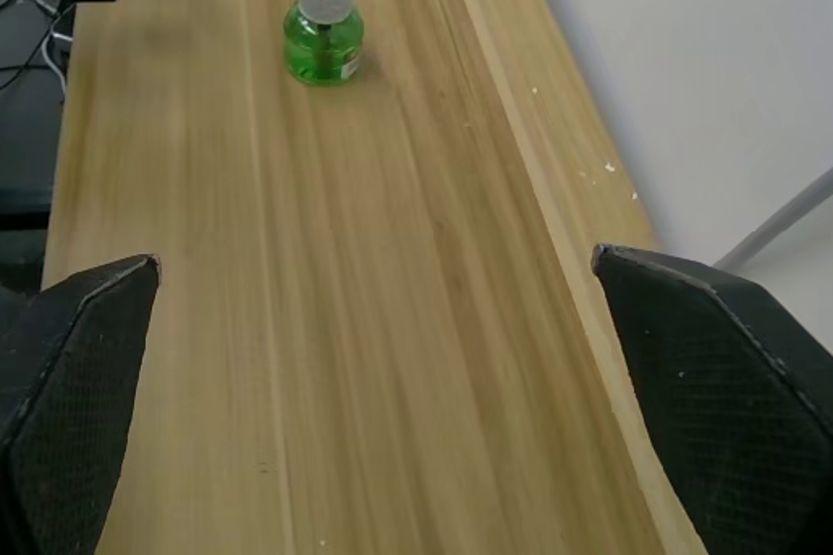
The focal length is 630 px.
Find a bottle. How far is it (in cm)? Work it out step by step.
Position in the image: (324, 23)
Edges: (291, 9), (355, 9)
Size in pixels = 355 − 291 = 64 px
True size ≈ 3.3 cm
Depth = focal length × true size ÷ size in pixels = 630 × 3.3 ÷ 64 = 32.5 cm
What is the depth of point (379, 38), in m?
0.376
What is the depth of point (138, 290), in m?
0.093
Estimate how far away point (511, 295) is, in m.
0.293
